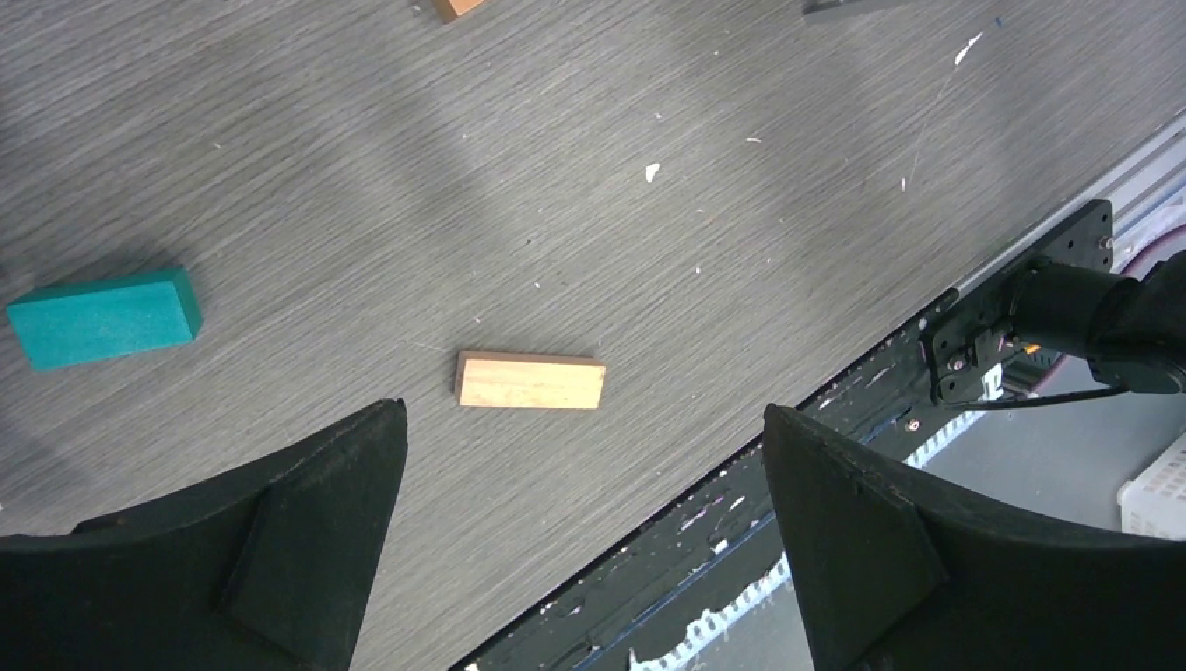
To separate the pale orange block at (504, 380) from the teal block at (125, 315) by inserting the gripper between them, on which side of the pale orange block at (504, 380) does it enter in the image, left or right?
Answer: left
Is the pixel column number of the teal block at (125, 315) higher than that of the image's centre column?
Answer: no
